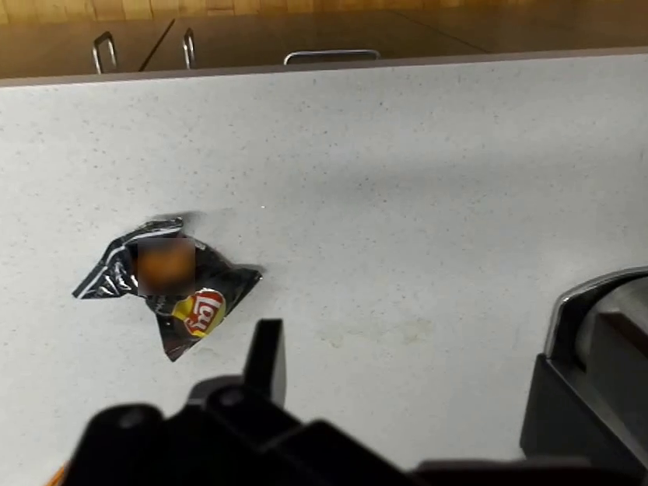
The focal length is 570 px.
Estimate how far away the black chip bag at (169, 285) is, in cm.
52.0
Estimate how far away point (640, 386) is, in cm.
13.3
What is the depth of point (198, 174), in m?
0.529
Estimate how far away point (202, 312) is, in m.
0.531
